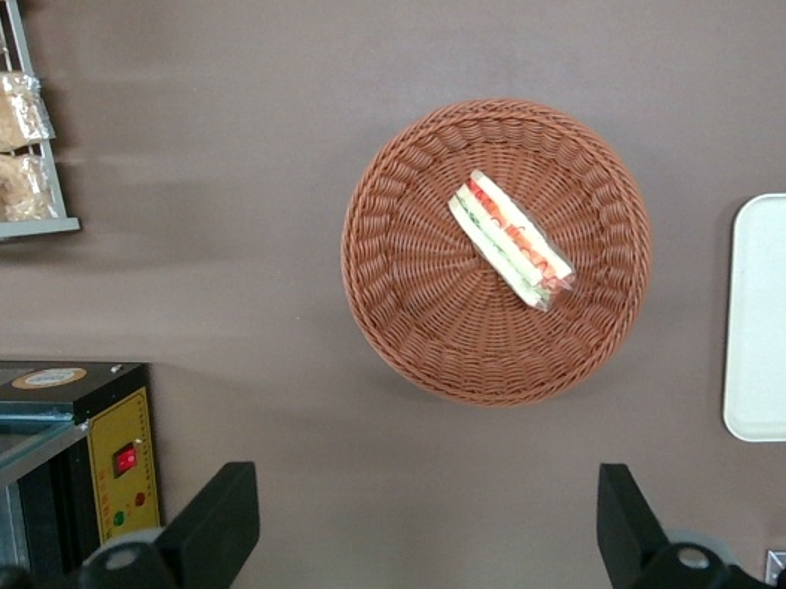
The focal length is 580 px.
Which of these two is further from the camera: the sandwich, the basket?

The basket

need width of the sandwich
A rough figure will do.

0.05 metres

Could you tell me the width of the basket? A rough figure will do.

0.29 metres

